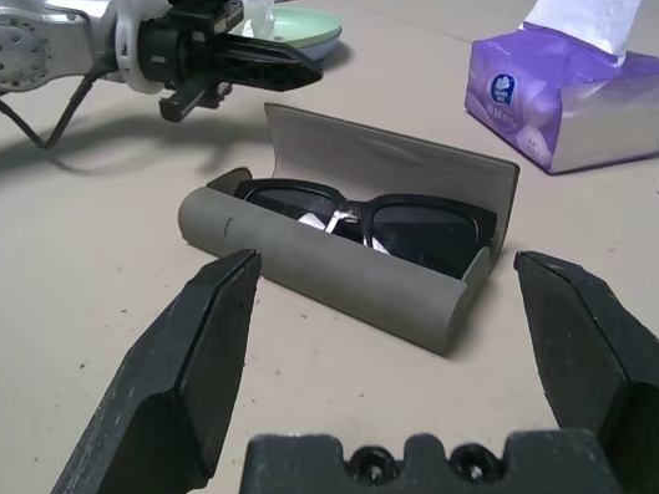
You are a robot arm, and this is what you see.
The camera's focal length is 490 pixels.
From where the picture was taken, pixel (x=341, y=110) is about 41.5 cm away.
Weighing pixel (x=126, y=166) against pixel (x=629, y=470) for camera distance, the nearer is pixel (x=629, y=470).
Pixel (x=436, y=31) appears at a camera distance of 63.0 cm.
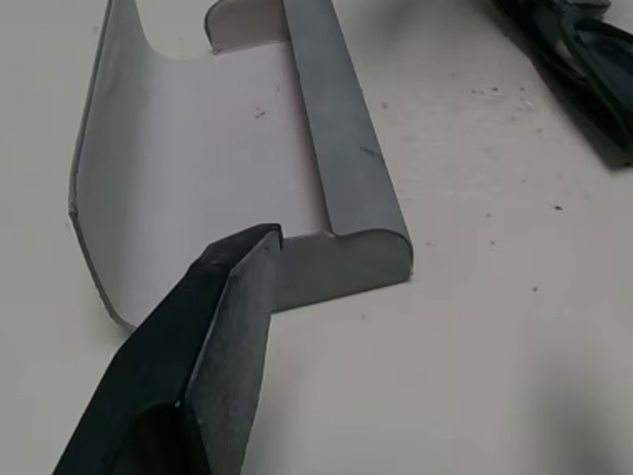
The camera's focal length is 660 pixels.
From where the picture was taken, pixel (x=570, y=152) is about 21.3 cm away.
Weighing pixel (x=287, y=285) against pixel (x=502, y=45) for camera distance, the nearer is pixel (x=287, y=285).
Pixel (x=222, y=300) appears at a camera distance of 9.5 cm.
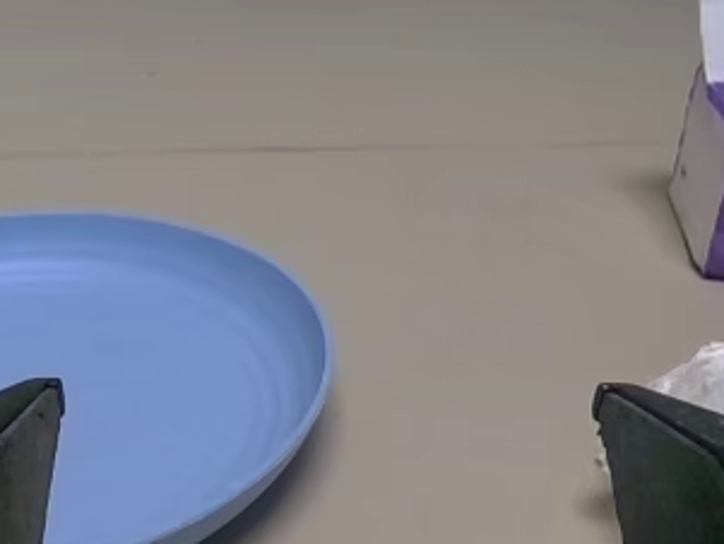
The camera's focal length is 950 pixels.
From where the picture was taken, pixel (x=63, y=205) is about 41.6 cm away.
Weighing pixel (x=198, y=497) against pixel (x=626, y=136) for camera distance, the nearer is pixel (x=198, y=497).
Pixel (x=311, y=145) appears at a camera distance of 49.4 cm.
